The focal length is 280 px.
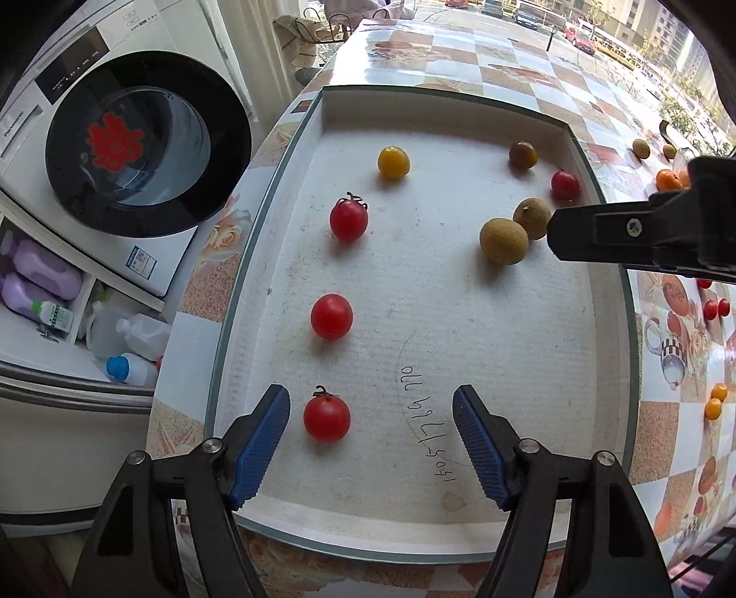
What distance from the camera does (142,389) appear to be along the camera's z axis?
14.15 inches

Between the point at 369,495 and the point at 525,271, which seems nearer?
the point at 369,495

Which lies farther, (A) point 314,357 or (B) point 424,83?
(B) point 424,83

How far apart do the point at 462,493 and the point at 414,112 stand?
0.265 m

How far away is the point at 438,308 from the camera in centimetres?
14.6

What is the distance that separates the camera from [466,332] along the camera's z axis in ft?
0.464

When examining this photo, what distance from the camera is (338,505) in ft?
0.393

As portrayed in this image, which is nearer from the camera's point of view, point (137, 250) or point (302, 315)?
point (302, 315)

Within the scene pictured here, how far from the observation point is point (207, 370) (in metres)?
0.149

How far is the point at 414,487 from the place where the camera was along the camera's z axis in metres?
0.120

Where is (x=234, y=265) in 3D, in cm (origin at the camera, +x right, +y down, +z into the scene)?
(-8.9, -3.2, 16.8)

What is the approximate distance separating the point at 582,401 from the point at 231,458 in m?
0.174

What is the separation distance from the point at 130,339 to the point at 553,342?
2.732 feet

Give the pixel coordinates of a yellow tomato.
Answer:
(393, 162)

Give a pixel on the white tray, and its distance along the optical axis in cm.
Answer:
(272, 193), 14.3 cm

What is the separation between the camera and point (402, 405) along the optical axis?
0.133 meters

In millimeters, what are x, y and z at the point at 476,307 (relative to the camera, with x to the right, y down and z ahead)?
(57, -4, 145)

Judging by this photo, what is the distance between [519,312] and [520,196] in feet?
0.292

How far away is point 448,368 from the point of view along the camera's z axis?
137mm

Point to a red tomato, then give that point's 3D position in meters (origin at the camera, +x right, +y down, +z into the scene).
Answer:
(326, 417), at (-0.019, 0.045, 0.117)
